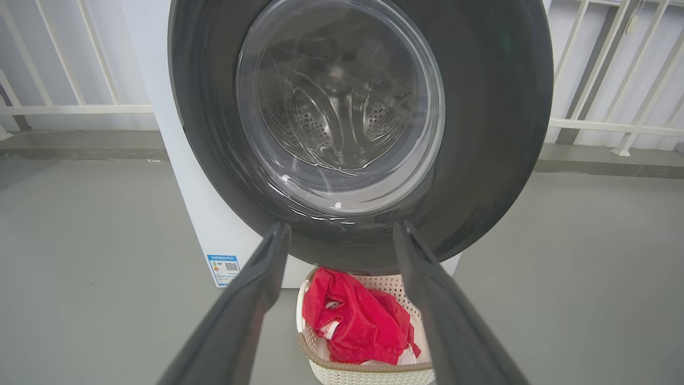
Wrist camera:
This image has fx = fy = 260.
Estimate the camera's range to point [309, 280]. About 51.9 cm
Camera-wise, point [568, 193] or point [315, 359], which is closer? Point [315, 359]
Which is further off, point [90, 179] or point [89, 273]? Point [90, 179]
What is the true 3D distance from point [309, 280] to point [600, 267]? About 82.3 cm
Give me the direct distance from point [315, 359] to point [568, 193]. About 117.4 cm
